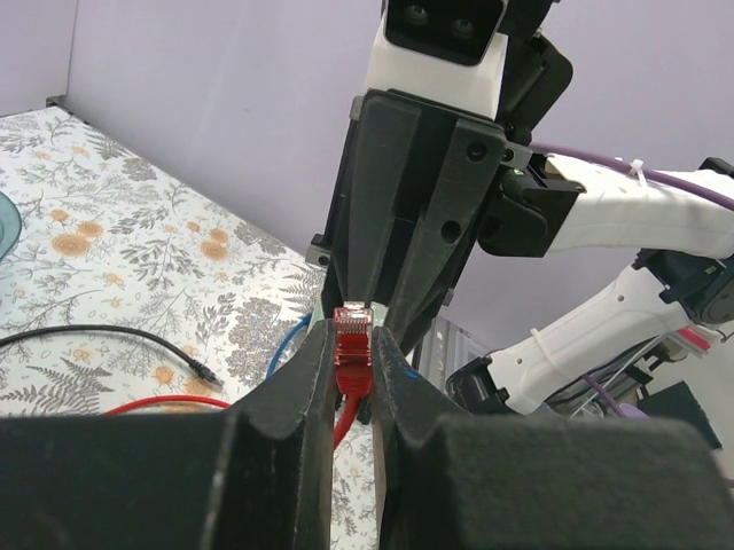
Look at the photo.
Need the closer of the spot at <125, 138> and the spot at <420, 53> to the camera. the spot at <420, 53>
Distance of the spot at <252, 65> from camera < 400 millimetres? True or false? false
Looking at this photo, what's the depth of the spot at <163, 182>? 720 millimetres
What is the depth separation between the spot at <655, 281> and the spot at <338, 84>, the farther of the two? 246 millimetres
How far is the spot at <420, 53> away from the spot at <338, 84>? 532 millimetres
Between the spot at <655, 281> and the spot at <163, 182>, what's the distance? 684 millimetres
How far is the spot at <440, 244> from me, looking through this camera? 181 millimetres
